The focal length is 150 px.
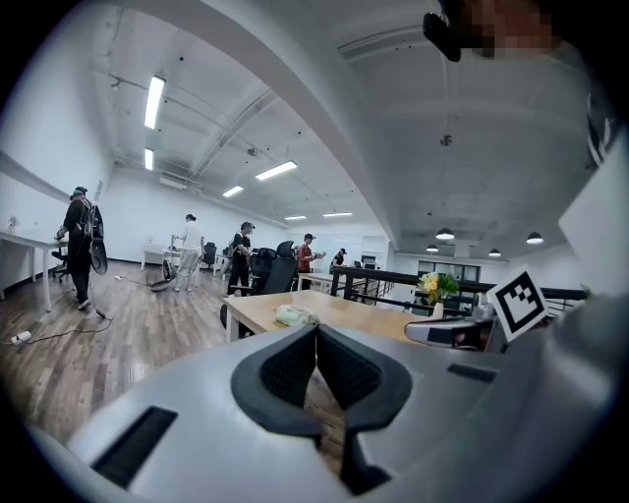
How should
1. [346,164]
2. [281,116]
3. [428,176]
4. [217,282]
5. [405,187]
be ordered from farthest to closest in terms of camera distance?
[217,282] → [405,187] → [428,176] → [281,116] → [346,164]

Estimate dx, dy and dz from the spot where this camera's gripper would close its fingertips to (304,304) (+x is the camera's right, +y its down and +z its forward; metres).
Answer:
(-0.069, 0.276, 0.790)

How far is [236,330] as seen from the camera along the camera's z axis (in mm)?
701

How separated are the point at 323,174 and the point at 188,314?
15.504 feet

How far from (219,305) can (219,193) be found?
15.048 ft

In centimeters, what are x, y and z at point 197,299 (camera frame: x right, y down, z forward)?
(-223.6, 91.1, 234.2)

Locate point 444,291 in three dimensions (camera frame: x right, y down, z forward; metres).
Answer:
(0.726, 0.220, 0.652)

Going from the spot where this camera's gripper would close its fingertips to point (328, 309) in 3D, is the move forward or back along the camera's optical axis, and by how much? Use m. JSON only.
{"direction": "forward", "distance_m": 0.739}

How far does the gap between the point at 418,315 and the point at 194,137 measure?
5.129 metres

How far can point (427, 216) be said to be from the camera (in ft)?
14.982

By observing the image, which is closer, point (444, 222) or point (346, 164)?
point (346, 164)

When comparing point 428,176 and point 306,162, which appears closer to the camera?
point 428,176

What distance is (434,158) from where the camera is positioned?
230.2 centimetres

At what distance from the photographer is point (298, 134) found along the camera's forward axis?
2764mm

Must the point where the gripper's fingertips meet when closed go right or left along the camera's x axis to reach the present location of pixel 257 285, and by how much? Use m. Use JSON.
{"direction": "left", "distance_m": 0.752}

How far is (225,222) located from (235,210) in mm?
668

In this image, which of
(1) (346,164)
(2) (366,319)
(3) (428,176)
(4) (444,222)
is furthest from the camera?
(4) (444,222)

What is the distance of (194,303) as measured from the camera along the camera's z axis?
213.7 centimetres

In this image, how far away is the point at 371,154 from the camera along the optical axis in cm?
185.2

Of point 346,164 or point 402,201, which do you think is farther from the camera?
point 402,201

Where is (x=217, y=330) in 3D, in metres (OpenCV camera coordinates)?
(-1.201, 0.989, 1.536)

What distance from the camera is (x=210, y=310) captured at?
2032 mm

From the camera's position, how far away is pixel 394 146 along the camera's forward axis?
239.3cm

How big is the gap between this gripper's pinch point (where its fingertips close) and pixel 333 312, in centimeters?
75.7

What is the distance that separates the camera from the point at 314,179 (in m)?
4.582

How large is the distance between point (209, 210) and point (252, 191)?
186.4cm

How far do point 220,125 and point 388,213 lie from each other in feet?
12.924
